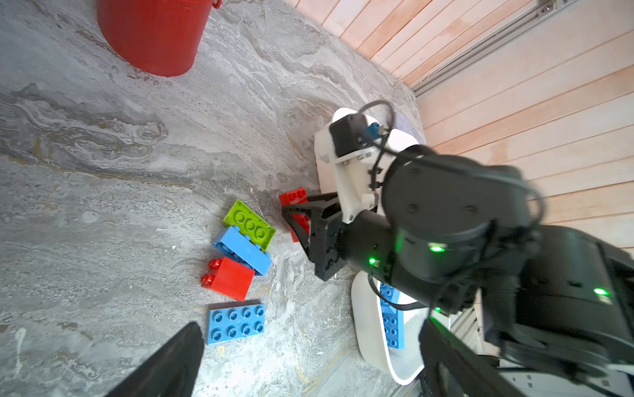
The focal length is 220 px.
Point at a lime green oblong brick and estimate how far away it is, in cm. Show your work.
Location: (241, 217)
Endpoints: (229, 210), (271, 239)
Apparent span = sqrt((271 - 229)^2 + (239 - 210)^2) = 51 px
Physical span ≈ 6.4 cm
Depth = focal length * physical span / apparent span = 220 * 6.4 / 51 = 27.6 cm
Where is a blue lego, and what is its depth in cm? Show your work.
Location: (234, 323)
Endpoints: (208, 327), (264, 320)
Apparent span = sqrt((264 - 208)^2 + (327 - 320)^2) = 56 px
Physical span ≈ 6.1 cm
Depth = focal length * physical span / apparent span = 220 * 6.1 / 56 = 24.0 cm
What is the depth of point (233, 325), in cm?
24.4
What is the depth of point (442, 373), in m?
0.079
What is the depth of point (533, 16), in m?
0.589
